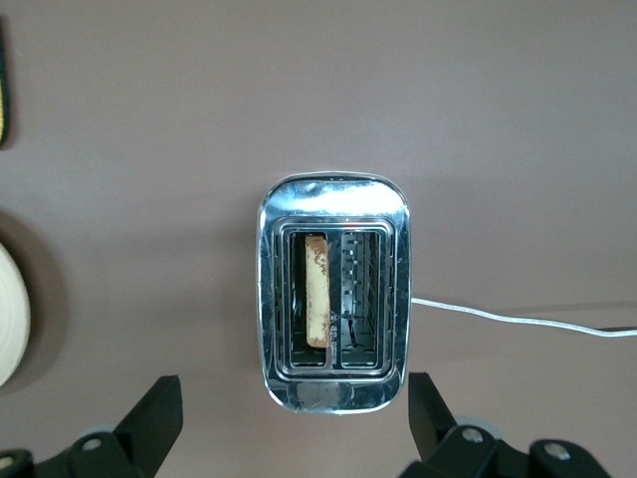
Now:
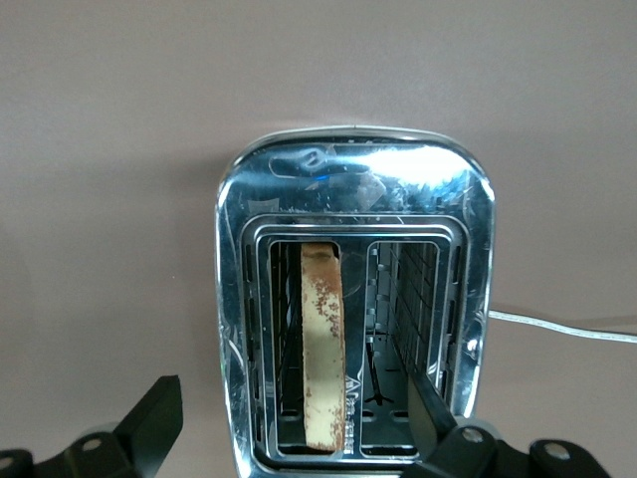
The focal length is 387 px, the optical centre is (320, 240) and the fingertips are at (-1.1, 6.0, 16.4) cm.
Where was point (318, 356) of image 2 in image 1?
[315, 285]
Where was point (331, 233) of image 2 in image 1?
[322, 227]
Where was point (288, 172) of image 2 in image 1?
[299, 194]
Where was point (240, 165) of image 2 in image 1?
[273, 192]
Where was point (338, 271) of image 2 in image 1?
[325, 244]
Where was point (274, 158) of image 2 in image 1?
[292, 187]
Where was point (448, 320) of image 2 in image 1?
[389, 278]
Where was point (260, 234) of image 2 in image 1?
[283, 228]
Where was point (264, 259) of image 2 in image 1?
[286, 241]
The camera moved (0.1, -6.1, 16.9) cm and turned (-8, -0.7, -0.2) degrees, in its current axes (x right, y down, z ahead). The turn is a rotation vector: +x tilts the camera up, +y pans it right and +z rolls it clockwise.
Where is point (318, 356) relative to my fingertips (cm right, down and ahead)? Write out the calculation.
Same point in image 1: (315, 285)
Lens distortion: small
With the camera's turn undone = (315, 285) rotated by (8, 0.7, 0.2) degrees = (320, 231)
Parallax in y = 231 − 356 = -125 px
Pixels from centre = 231 − 240 = -9 px
Depth = (focal length × move down − pixels from centre × move ahead) / parallax = (387 × (-6.1) − (-9) × 16.9) / (-125) = (-2360.7 − (-152.1)) / (-125) = -2208.6 / (-125) = 17.7 cm
Right of the camera = (x − centre x) × depth / focal length = (318 − 320) × 17.7 / 387 = -0.1 cm
Down from the camera = (y − centre y) × depth / focal length = (356 − 240) × 17.7 / 387 = 5.3 cm
Offset = (right, down, depth) − fingertips = (-0.1, 5.3, 17.7) − (-1.1, 6.0, 16.4) = (1.0, -0.7, 1.3) cm
Between the fingers? maybe
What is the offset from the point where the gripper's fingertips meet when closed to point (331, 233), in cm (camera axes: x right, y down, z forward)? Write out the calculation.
Same point in image 1: (322, 227)
Lens distortion: small
With the camera's turn undone = (322, 227) rotated by (8, 0.7, 0.2) degrees = (327, 172)
Parallax in y = 172 − 233 = -61 px
Pixels from centre = 172 − 240 = -68 px
Depth = (focal length × move down − pixels from centre × move ahead) / parallax = (387 × (-6.1) − (-68) × 16.9) / (-61) = (-2360.7 − (-1149.2)) / (-61) = -1211.5 / (-61) = 19.9 cm
Right of the camera = (x − centre x) × depth / focal length = (331 − 320) × 19.9 / 387 = 0.6 cm
Down from the camera = (y − centre y) × depth / focal length = (233 − 240) × 19.9 / 387 = -0.4 cm
Offset = (right, down, depth) − fingertips = (0.6, -0.4, 19.9) − (-1.1, 6.0, 16.4) = (1.7, -6.4, 3.5) cm
Between the fingers? no
